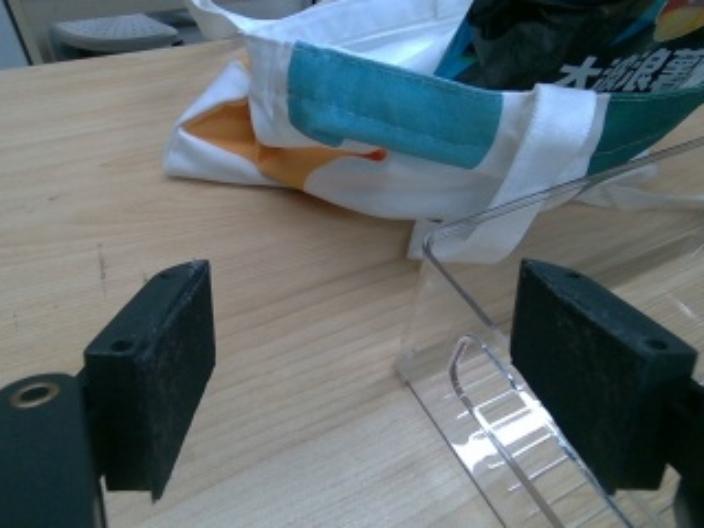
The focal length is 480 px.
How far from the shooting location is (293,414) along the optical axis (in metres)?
0.207

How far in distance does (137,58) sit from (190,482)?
1.296 feet

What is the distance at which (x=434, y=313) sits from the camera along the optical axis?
184 mm

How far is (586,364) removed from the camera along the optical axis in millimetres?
83

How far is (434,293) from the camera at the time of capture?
17.4 cm

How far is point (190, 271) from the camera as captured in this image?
0.092m

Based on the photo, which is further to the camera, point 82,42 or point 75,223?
point 82,42

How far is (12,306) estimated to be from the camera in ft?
0.745

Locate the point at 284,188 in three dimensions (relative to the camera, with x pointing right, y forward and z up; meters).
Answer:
(-0.044, 0.312, 0.050)

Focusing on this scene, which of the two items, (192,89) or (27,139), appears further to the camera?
(192,89)

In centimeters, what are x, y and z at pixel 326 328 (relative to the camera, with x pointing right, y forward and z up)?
(-1.3, 23.9, -3.2)

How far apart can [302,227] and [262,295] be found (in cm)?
5.7

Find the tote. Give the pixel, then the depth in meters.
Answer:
[377, 104], 0.199 meters

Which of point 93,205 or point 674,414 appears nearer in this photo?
point 674,414

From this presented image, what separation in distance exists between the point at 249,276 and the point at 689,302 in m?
0.242

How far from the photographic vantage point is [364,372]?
0.225 m

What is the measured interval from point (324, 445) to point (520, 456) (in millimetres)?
83

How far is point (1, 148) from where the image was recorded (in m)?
0.315
